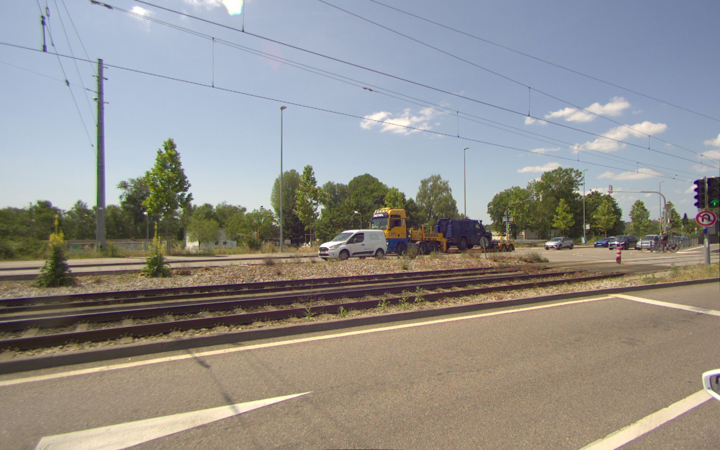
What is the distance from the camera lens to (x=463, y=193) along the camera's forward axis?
46963 mm

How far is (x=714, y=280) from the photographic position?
35.9 ft

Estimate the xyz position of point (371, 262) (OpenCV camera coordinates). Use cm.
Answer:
(40, 156, 1713)

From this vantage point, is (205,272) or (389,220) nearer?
(205,272)

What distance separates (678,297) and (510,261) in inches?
418

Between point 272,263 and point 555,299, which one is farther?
point 272,263

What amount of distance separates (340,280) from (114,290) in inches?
233

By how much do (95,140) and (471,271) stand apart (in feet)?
80.1

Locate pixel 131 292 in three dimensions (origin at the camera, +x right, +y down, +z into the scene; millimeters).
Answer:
(-6004, 1627, 9601)

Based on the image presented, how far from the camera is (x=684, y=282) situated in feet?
34.1

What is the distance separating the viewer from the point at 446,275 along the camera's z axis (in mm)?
12731

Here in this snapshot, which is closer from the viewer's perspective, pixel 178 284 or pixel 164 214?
pixel 178 284

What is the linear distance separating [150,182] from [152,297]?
2109 centimetres

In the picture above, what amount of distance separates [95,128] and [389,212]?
2102 centimetres

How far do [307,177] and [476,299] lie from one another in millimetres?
28631

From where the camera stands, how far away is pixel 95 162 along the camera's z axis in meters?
23.7

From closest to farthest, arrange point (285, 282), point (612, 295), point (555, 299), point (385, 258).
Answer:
point (555, 299)
point (612, 295)
point (285, 282)
point (385, 258)

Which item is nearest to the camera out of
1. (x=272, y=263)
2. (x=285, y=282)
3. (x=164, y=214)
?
(x=285, y=282)

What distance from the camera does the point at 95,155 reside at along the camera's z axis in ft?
77.6

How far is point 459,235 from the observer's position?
116ft

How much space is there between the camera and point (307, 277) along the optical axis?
12.3m

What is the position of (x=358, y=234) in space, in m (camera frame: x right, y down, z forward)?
(-0.24, 0.40, 21.60)

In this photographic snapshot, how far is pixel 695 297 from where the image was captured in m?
8.09
